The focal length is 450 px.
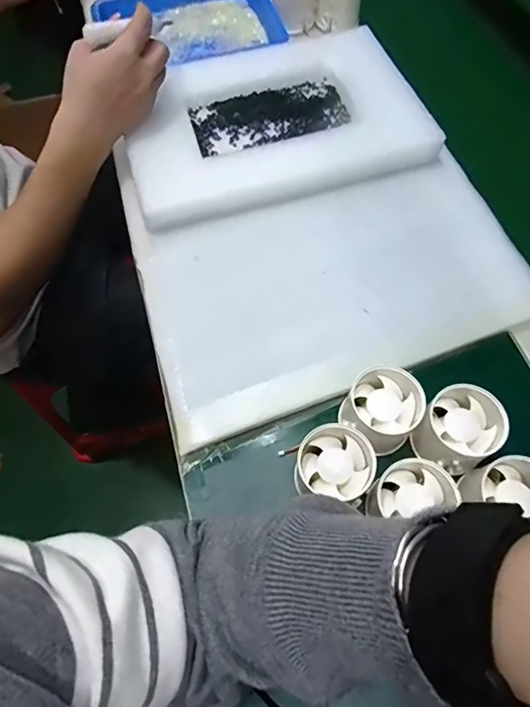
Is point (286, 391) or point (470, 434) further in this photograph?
point (286, 391)

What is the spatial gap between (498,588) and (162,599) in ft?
0.507

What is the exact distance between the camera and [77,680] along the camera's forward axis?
18.6 centimetres

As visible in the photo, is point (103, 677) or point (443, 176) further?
point (443, 176)

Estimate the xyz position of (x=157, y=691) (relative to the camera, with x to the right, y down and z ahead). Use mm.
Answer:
(-49, 156, 210)

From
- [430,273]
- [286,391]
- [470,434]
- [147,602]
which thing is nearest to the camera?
[147,602]

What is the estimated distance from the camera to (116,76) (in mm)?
409

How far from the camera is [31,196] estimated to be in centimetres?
42.9

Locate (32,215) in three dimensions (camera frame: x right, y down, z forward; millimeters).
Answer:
(-225, -133, 440)

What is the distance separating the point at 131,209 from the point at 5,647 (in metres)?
0.377

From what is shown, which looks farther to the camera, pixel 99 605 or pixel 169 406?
pixel 169 406

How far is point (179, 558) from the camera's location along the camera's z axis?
0.236 meters

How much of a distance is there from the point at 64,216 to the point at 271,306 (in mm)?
237

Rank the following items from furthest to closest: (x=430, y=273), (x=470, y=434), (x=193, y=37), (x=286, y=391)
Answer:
(x=193, y=37) → (x=430, y=273) → (x=286, y=391) → (x=470, y=434)

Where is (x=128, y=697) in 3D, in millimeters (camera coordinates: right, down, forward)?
(-59, 148, 195)

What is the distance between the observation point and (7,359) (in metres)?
0.632

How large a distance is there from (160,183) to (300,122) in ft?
0.561

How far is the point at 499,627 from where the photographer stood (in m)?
0.120

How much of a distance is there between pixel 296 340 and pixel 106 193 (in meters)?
0.376

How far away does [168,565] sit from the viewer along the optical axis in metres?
0.231

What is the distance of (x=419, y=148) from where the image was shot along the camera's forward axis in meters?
0.454

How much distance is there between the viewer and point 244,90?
50.5 centimetres

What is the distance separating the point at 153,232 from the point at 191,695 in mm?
357
